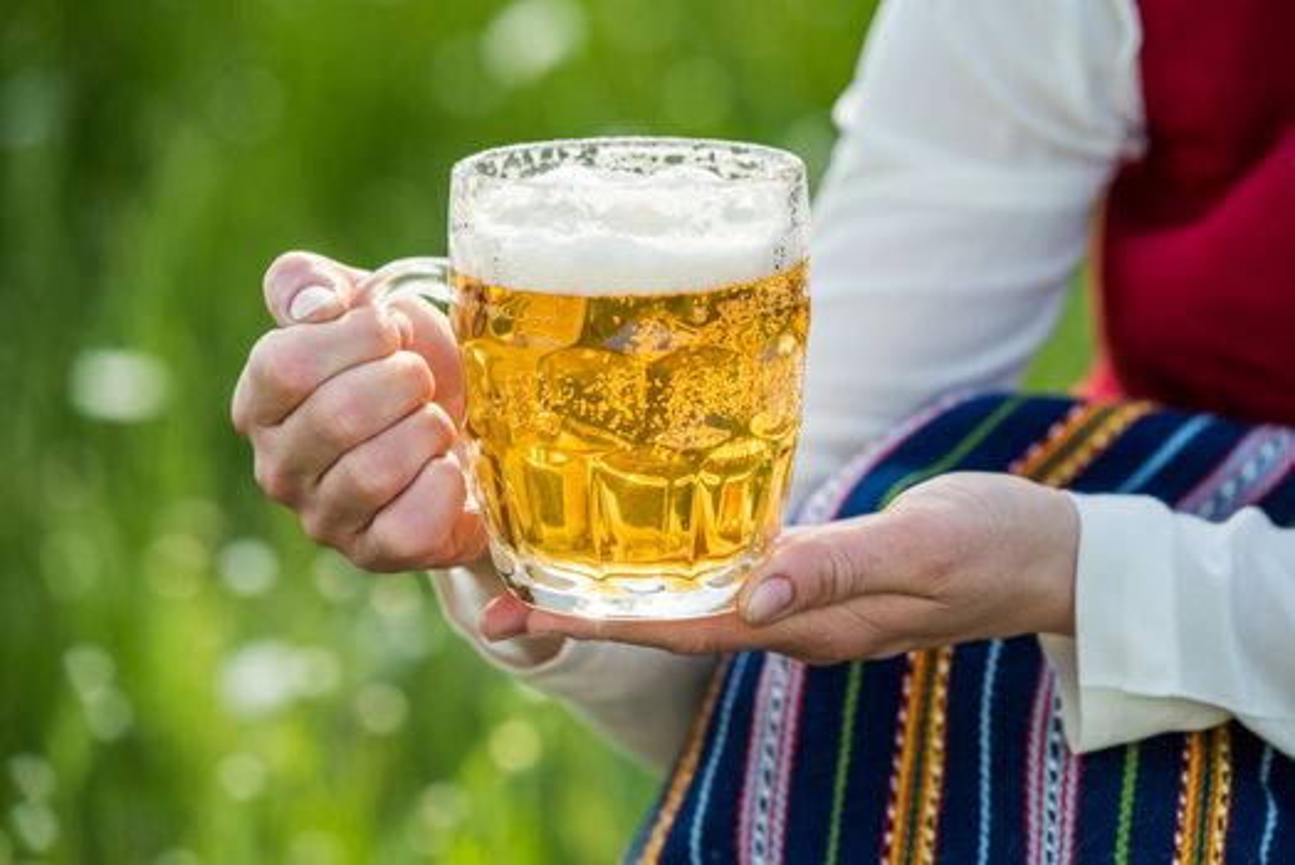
Q: would the beer mug at pixel x=628, y=362 be more than 6 centimeters across
(1) No
(2) Yes
A: (2) Yes
Q: What is the depth value of the beer mug at pixel x=628, y=362?
(1) 85 centimeters
(2) 22 centimeters
(3) 43 centimeters
A: (1) 85 centimeters
